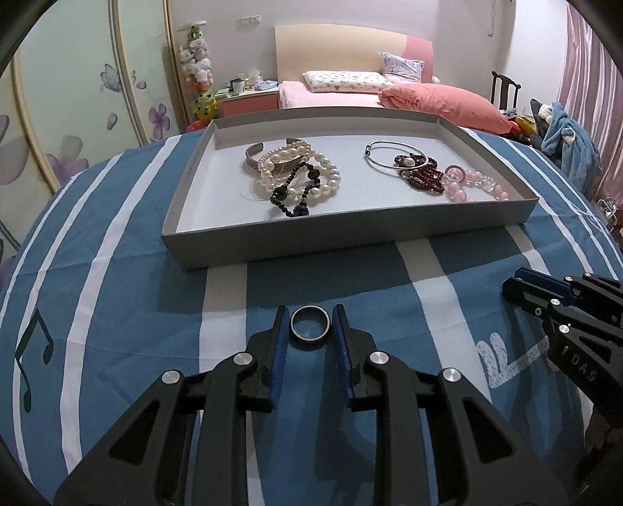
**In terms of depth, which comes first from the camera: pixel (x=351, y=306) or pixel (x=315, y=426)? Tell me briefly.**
Closer: pixel (x=315, y=426)

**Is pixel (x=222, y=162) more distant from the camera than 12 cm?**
yes

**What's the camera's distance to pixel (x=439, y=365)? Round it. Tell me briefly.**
Maybe 11 cm.

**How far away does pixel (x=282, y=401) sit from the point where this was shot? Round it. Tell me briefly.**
10 cm, roughly.

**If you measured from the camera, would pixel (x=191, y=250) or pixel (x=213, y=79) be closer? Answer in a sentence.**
Pixel (x=191, y=250) sits closer.

